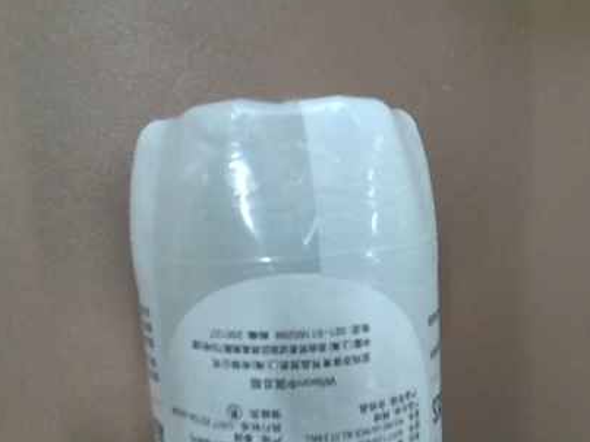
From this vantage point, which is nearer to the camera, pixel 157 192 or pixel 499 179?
pixel 157 192

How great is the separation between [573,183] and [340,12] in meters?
0.094

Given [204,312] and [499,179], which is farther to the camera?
[499,179]

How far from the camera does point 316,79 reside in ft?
0.584

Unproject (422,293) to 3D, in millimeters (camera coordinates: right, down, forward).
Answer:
(30, 17, 129)

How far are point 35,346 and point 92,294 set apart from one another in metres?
0.024

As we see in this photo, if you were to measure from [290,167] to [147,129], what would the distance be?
0.037 meters

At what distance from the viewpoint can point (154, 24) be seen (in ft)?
0.570

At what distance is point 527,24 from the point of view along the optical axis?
182mm

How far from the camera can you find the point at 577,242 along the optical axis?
18.6 cm

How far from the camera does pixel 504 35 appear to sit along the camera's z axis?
7.13 inches

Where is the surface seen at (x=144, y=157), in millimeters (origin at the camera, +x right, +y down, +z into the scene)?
(-34, -14, 132)

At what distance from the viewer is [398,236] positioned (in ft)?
0.412

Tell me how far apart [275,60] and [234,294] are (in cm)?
8.7

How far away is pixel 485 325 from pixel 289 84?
0.332ft

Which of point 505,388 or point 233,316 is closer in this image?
point 233,316

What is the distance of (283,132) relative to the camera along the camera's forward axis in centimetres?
12.1

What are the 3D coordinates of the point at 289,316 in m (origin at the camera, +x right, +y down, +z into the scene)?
(-0.001, 0.020, 0.117)

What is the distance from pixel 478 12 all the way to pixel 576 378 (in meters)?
0.127

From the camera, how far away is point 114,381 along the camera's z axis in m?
0.178

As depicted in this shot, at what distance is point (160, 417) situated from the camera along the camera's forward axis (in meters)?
0.133
